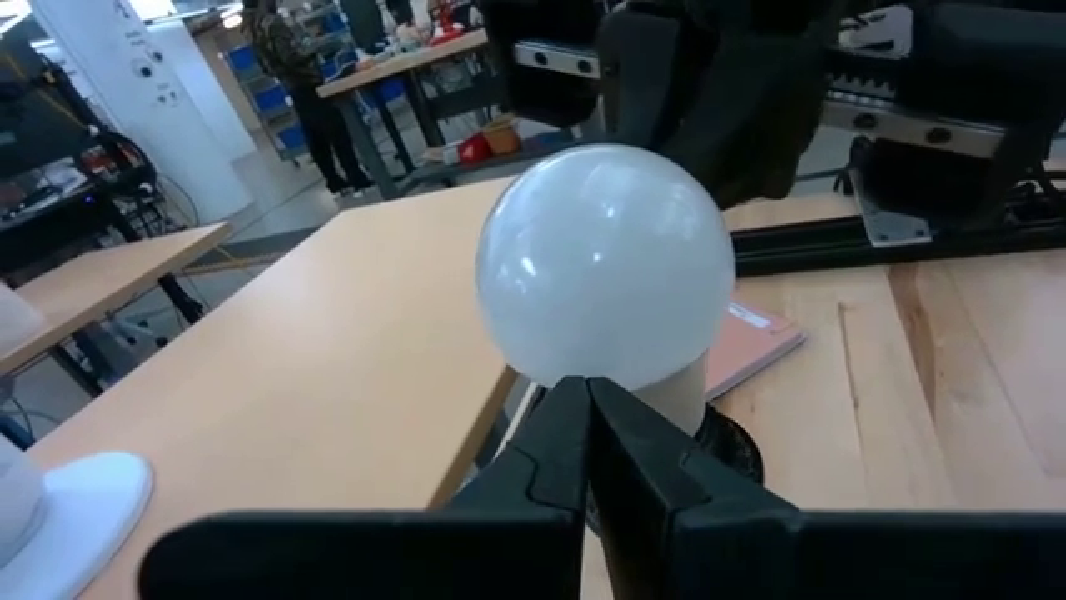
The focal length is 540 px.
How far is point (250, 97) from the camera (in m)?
4.866
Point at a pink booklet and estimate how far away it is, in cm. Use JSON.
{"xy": [760, 334], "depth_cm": 47.7}
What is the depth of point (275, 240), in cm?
361.3
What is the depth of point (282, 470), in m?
0.540
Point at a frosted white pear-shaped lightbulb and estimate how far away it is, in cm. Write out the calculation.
Pixel: (605, 250)
Endpoints: (477, 268), (733, 268)
Size in the image = 733 - 477 = 256 px
Physical size ~ 6.2 cm
Depth = focal length * physical size / size in the image = 540 * 6.2 / 256 = 13.1 cm
